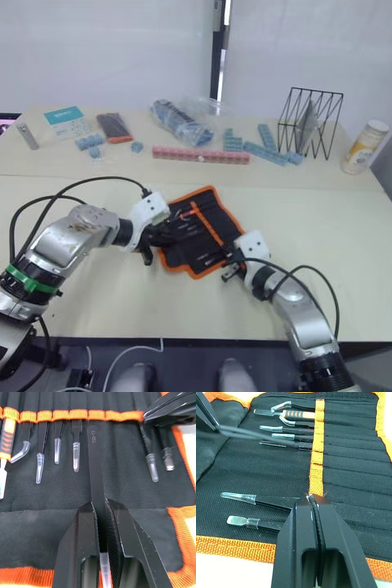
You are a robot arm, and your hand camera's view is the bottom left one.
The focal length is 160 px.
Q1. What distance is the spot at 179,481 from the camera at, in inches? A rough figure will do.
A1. That's 5 in.

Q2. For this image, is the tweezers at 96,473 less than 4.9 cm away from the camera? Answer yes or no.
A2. No

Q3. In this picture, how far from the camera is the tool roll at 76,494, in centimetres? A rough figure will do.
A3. Estimated at 12 cm.

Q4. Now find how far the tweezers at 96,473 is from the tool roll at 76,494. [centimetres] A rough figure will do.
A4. Best guess: 2 cm.

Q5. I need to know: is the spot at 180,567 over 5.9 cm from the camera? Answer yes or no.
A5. Yes

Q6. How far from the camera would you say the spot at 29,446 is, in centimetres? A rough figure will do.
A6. Somewhere near 13 cm.

